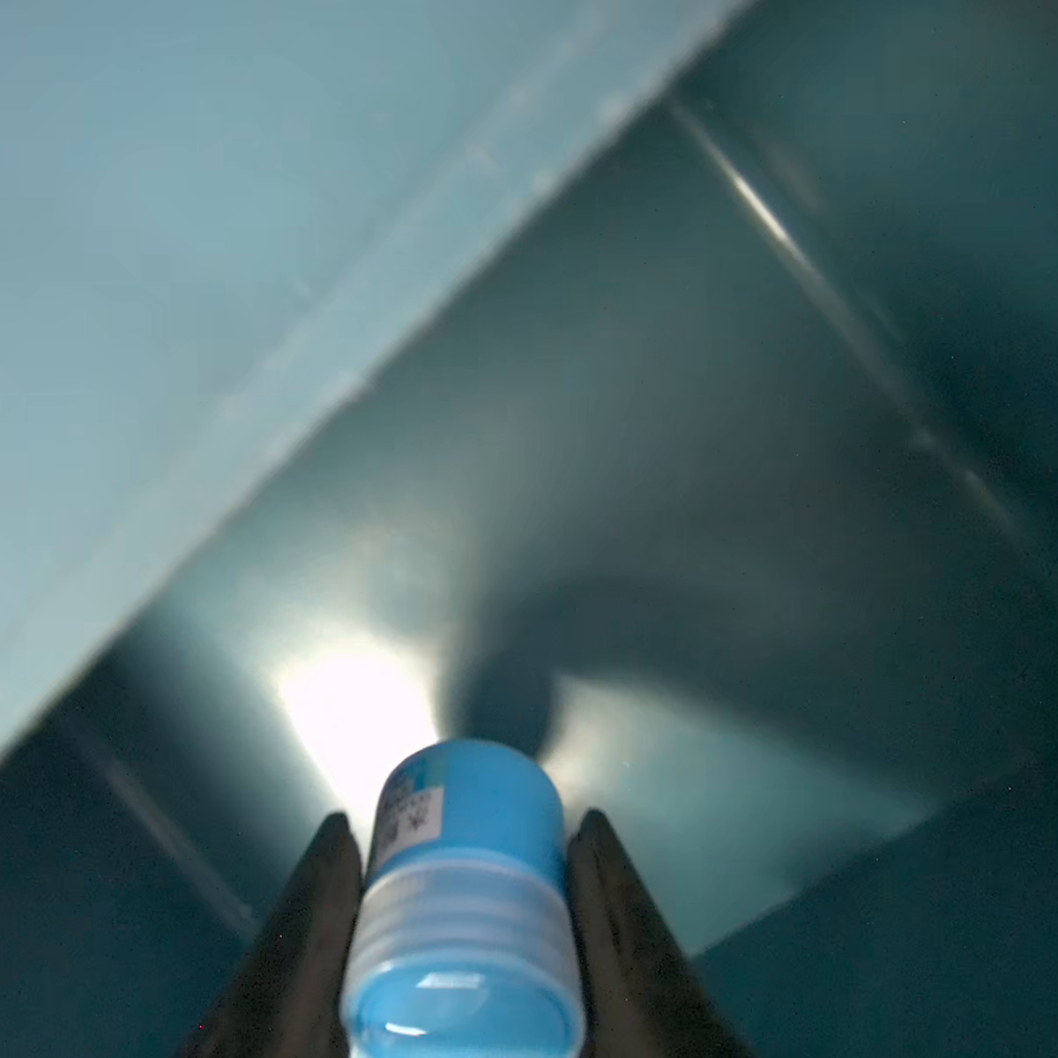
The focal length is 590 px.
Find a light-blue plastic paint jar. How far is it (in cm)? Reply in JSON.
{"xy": [465, 960], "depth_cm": 6.5}
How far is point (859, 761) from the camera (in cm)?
11.1
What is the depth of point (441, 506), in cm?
11.9
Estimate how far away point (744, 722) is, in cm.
11.4
